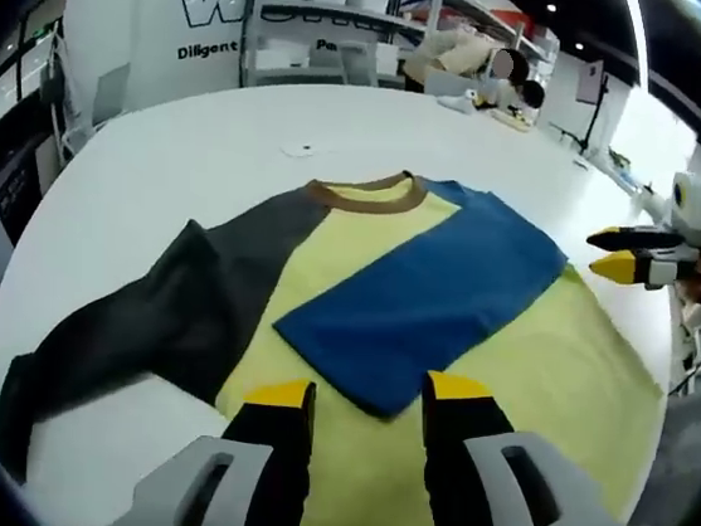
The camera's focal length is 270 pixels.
How far back from the lens is the point at (175, 339), in centimeters?
Answer:
14
Check whether the distance from the camera to the point at (399, 331) is below 30 cm. Reply YES or NO.
Answer:
YES
How far does the camera sit from the point at (229, 207), in centimeters?
Answer:
25
Depth of the point at (529, 358) from the viewer, in centimeters?
Answer:
13
At what distance from the camera does the point at (322, 237) appear, in centimeters?
Answer:
21
Looking at this photo, what's the depth of the point at (345, 369), in centimeters?
Answer:
13
Tell me how far it is between the point at (248, 288) and the point at (529, 358). Give it in centimeters.
Answer:
19
How much distance separates the camera from the point at (248, 288), in centimeters?
Answer:
17
